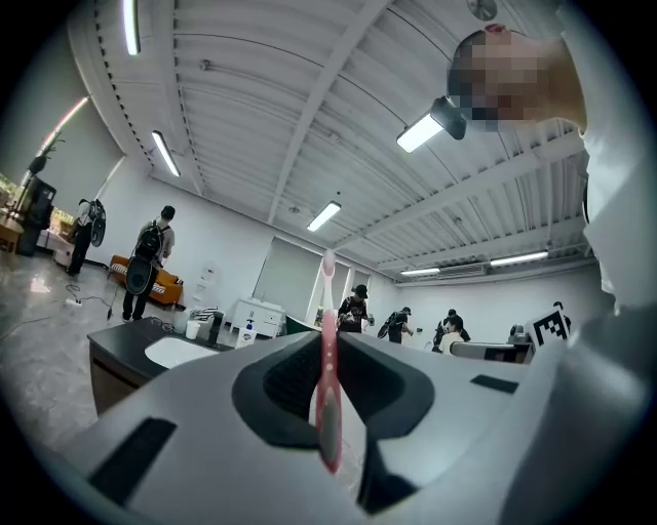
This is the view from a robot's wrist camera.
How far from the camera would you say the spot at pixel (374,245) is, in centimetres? Approximately 377.5 centimetres
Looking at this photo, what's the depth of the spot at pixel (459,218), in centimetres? Approximately 203.0 centimetres
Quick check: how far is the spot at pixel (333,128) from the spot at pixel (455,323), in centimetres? Approximately 281.8 centimetres
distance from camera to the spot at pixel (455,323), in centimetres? Approximately 161.9 centimetres
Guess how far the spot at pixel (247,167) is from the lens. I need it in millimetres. Approximately 2185 millimetres
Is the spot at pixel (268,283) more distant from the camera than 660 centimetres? No
